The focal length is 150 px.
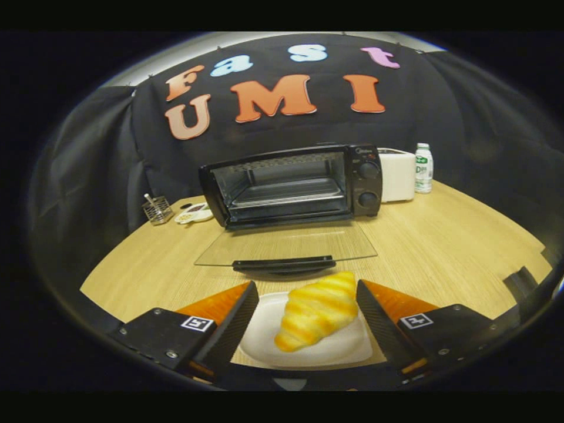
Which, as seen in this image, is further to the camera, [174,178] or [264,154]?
[174,178]

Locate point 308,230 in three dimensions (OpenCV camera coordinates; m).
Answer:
(0.065, 0.047, 0.367)

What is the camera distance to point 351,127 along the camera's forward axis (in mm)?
736

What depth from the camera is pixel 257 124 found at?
2.563 ft

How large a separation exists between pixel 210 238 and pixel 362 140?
0.998 meters

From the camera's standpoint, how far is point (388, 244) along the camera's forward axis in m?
0.264

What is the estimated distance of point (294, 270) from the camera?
24.2 centimetres

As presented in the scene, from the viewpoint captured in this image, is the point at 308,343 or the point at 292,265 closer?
the point at 308,343

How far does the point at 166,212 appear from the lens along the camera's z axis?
1.823 ft

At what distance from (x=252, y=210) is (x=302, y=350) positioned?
34.3cm

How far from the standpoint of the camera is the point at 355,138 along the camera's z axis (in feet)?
2.528

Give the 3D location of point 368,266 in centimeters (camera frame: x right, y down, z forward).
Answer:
(16.8, 9.8, 23.2)

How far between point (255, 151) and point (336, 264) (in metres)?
0.828

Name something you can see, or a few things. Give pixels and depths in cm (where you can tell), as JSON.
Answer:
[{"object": "black toaster oven", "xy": [292, 185]}, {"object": "golden croissant", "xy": [315, 312]}, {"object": "small white dish", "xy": [193, 213], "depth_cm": 54.0}, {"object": "wooden table", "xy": [442, 252]}, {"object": "wire holder", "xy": [157, 210]}, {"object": "white appliance", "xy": [397, 174]}]

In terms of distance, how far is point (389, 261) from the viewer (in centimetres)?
22.5

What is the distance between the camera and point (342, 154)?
0.999ft

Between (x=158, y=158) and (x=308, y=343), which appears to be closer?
(x=308, y=343)

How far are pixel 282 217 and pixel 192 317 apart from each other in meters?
0.343
